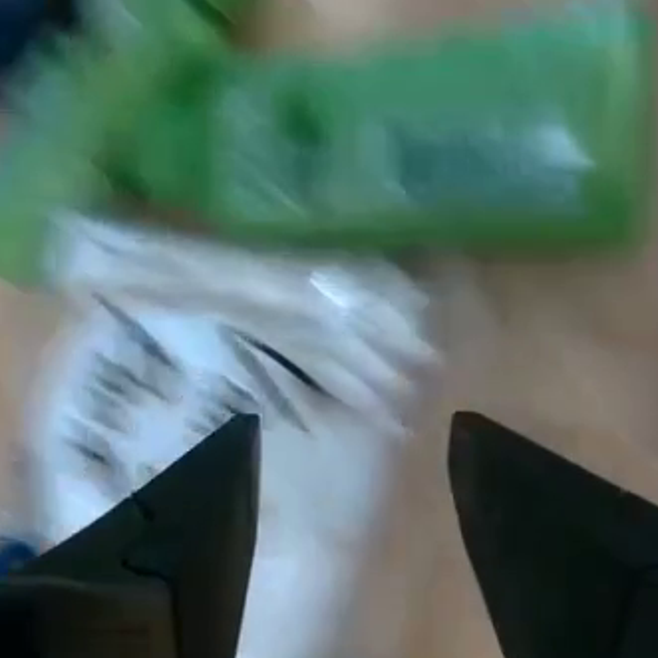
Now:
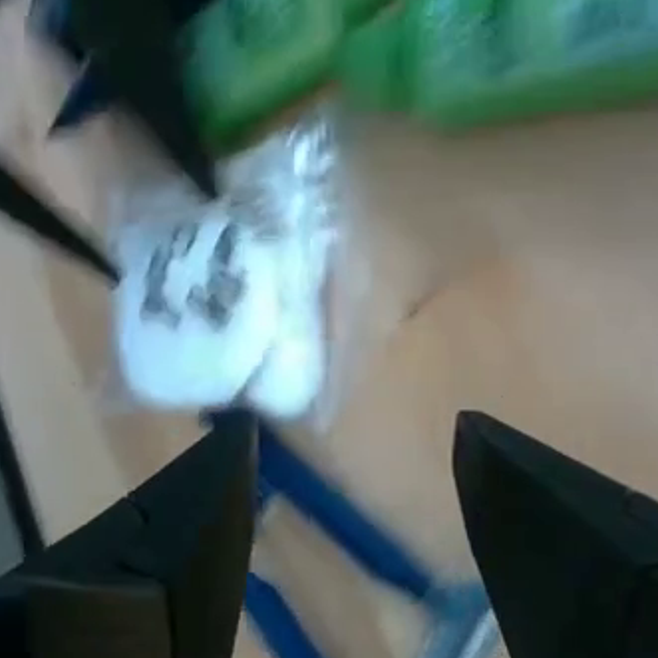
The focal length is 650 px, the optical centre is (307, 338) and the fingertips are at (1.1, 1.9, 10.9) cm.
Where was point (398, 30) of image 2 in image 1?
[201, 125]
